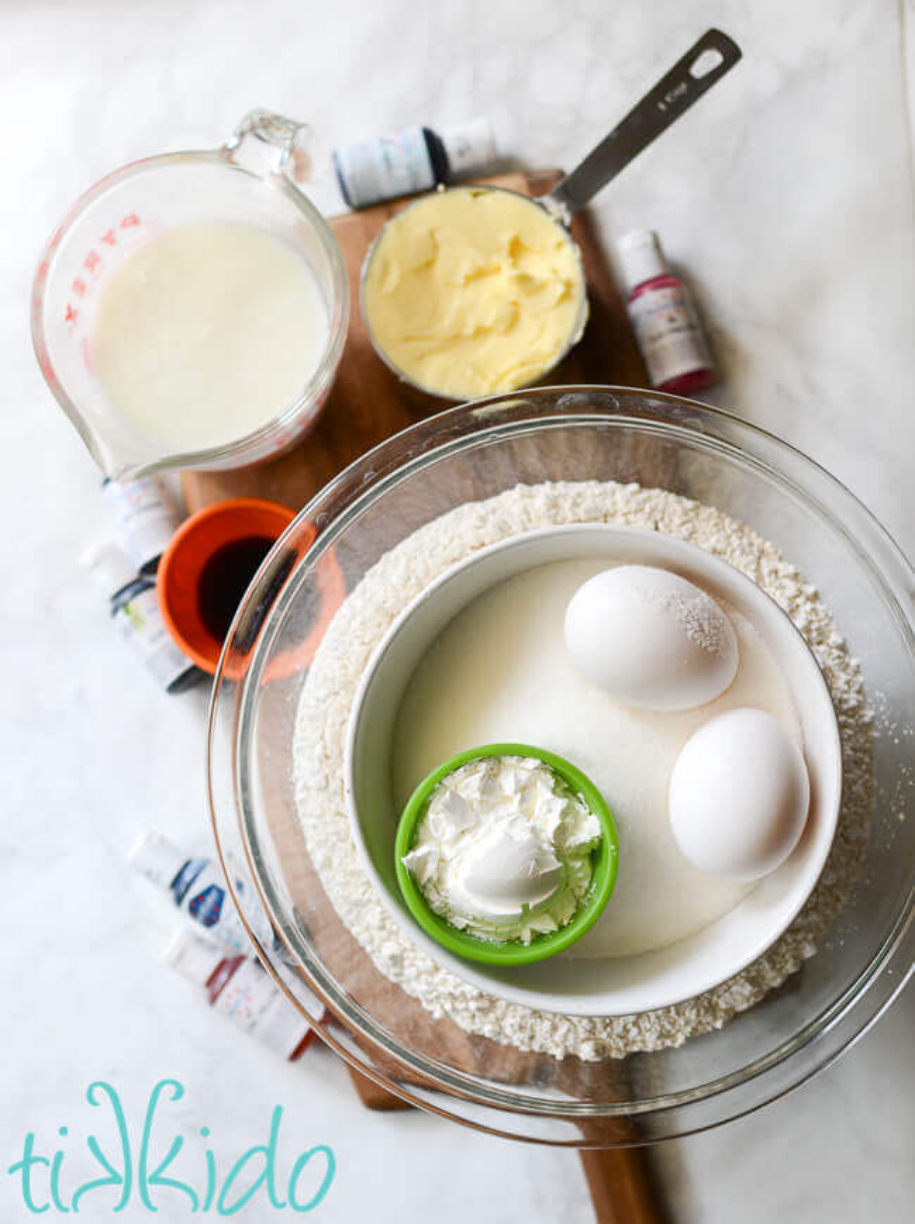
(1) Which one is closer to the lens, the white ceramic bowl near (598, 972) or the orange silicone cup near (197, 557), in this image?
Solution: That's the white ceramic bowl.
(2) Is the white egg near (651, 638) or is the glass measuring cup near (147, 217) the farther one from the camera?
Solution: The more distant is the glass measuring cup.
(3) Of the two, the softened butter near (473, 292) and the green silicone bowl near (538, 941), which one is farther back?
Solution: The softened butter.
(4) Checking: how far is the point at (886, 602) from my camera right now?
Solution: About 491 millimetres.
